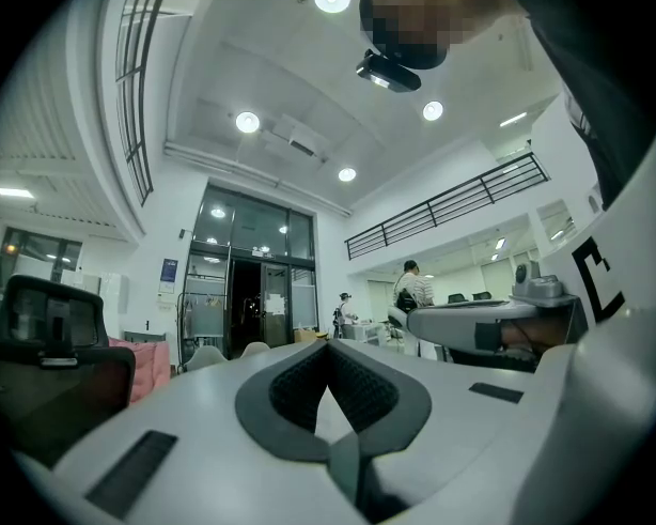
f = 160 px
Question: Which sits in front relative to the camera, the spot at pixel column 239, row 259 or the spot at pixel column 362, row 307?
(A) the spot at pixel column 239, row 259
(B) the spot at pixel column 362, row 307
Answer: A

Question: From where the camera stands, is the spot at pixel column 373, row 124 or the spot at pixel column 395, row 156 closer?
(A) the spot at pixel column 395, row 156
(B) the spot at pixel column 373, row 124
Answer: B

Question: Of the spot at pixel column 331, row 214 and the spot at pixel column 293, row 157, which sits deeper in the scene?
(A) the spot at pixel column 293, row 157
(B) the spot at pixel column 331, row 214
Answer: B

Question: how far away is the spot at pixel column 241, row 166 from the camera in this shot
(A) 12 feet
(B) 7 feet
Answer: A

